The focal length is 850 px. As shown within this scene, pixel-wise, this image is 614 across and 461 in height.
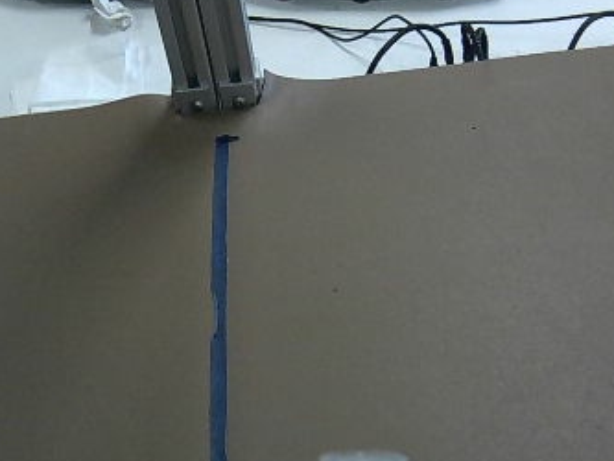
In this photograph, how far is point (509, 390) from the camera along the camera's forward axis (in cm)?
47.2

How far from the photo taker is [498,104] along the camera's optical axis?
2.089 feet

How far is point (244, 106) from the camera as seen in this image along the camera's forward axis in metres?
0.66

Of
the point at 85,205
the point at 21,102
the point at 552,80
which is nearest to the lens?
the point at 85,205

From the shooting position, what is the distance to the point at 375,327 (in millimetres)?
510

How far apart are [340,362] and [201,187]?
18.2cm

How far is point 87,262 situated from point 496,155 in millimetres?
291

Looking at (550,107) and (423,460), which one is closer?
(423,460)

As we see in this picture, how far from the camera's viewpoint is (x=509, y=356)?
1.598 ft

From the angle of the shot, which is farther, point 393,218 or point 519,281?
point 393,218

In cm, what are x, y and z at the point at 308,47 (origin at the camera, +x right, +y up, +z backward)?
(0.2, 19.0, -88.3)

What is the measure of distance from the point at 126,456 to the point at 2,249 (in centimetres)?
19.7

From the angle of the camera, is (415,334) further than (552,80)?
No

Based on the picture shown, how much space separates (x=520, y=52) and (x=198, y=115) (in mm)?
356

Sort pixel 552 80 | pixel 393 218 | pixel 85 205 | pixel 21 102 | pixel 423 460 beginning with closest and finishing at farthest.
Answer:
pixel 423 460, pixel 393 218, pixel 85 205, pixel 552 80, pixel 21 102

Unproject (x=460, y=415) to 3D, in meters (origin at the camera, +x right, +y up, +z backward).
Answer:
(0.083, -0.101, -0.464)

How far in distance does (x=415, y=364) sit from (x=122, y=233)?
0.22 m

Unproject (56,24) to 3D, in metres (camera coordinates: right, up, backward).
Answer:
(-0.284, 0.233, -0.961)

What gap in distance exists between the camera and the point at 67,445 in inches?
18.70

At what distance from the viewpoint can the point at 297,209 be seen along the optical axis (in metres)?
0.58

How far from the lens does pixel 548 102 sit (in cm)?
63.3

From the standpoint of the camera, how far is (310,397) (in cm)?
48.2

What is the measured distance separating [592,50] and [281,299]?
0.33 m
